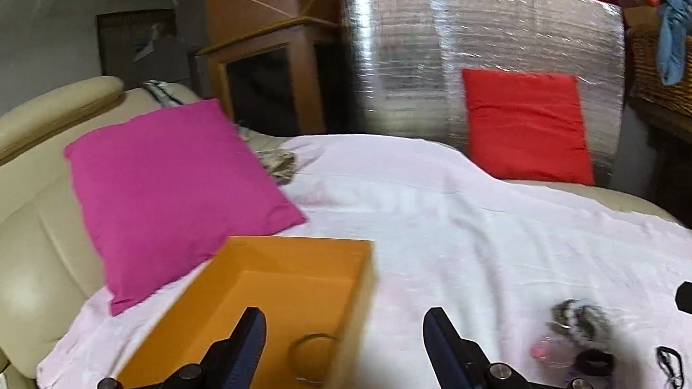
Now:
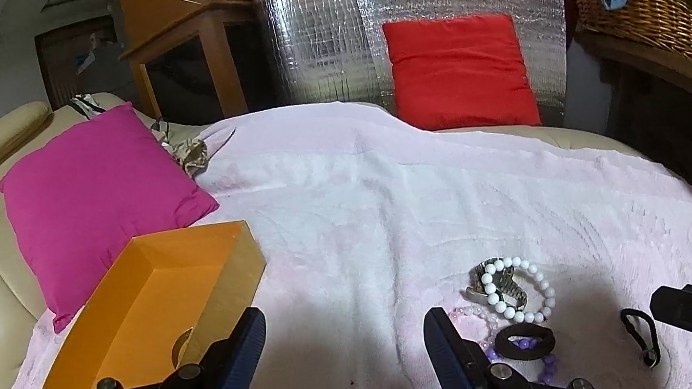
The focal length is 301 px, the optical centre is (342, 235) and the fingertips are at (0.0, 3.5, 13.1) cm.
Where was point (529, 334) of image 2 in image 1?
[599, 359]
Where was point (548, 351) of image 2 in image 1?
[610, 372]
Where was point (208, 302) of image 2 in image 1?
[344, 311]
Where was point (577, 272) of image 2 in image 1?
[628, 316]
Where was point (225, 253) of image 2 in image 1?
[351, 268]
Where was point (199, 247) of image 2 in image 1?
[316, 258]
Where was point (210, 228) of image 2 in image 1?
[333, 242]
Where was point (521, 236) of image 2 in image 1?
[587, 284]
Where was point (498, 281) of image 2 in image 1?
[575, 317]
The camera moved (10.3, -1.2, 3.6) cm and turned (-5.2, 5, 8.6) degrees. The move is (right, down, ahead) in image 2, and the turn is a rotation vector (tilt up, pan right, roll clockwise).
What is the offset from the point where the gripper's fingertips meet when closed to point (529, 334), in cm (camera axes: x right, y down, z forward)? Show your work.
Match in image 1: (599, 359)
Lens distortion: too large to triangulate
Depth ~ 19.2 cm
Right of the camera ~ 14.6 cm
Down from the camera ~ 7.7 cm
Offset = (right, down, depth) - fingertips = (14.6, 7.7, 19.2) - (0.0, 3.5, 13.1) = (14.6, 4.2, 6.1) cm
Between the fingers? no
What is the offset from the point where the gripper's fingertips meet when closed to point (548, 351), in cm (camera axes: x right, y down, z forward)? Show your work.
Match in image 1: (610, 372)
Lens distortion: too large to triangulate
Depth ~ 17.4 cm
Right of the camera ~ 15.4 cm
Down from the camera ~ 8.6 cm
Offset = (right, down, depth) - fingertips = (15.4, 8.6, 17.4) - (0.0, 3.5, 13.1) = (15.4, 5.1, 4.3) cm
Between the fingers? no
